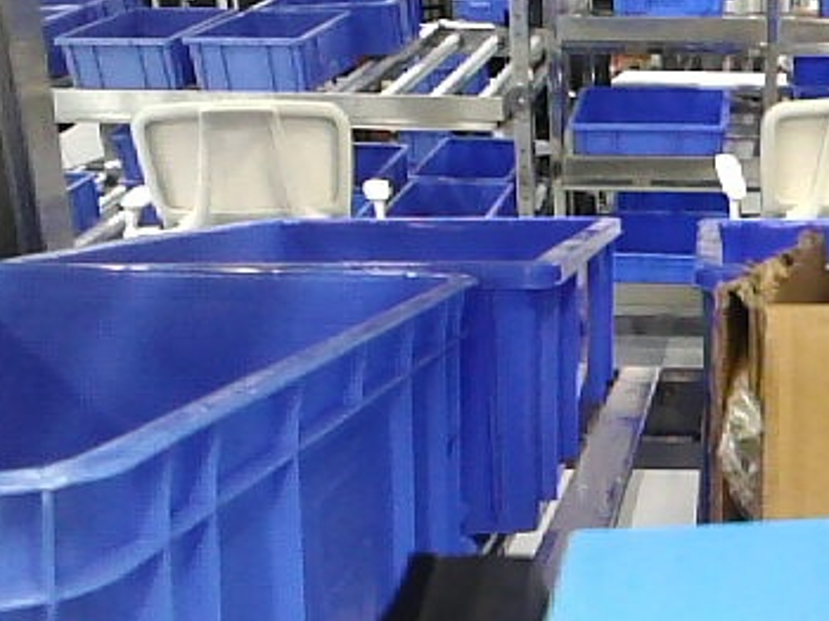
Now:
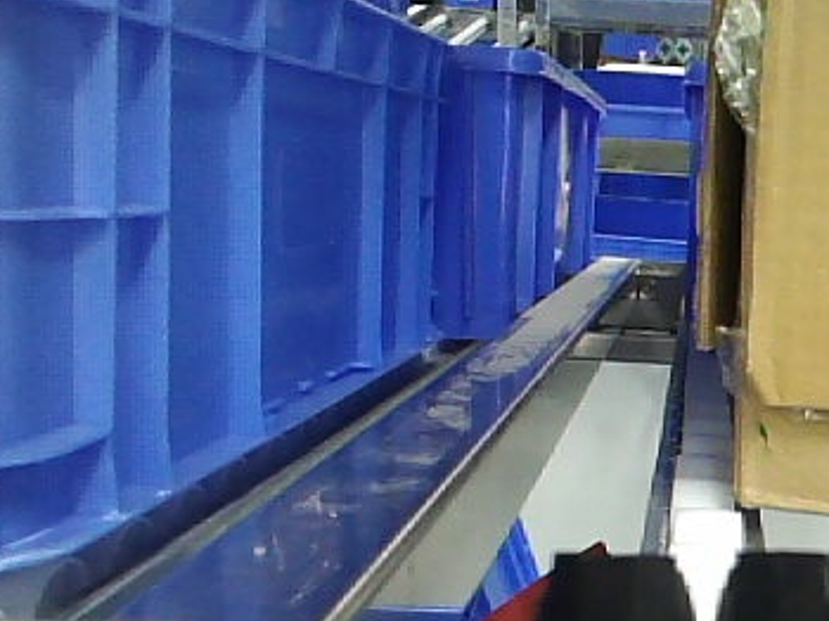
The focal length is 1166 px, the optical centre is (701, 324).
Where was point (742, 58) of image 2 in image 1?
[744, 456]
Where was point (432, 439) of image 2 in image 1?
out of view
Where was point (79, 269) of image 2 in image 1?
out of view
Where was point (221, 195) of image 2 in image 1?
[266, 603]
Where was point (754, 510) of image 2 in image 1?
out of view
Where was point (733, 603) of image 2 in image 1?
on the gripper
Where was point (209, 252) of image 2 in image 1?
out of view
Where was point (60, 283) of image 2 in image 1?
out of view
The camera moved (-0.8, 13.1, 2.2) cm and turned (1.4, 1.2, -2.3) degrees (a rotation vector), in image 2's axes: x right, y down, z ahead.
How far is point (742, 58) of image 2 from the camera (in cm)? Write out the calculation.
In image 1: (744, 456)
Lens distortion: small
With the camera's turn undone = (744, 456) rotated by (-1.4, -1.2, 2.3) degrees = (714, 486)
Parallax in y = 486 - 58 = 428 px
Pixels from centre = 486 - 324 = 162 px
Depth = (focal length × move down - pixels from centre × move ahead) / parallax = (1166 × 13.1 - 162 × 2.2) / 428 = (15274.6 - 356.4) / 428 = 14918.2 / 428 = 34.9 cm
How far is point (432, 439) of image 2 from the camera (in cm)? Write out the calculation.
In image 1: out of view, so can't triangulate
Depth by eye ≈ 36.9 cm
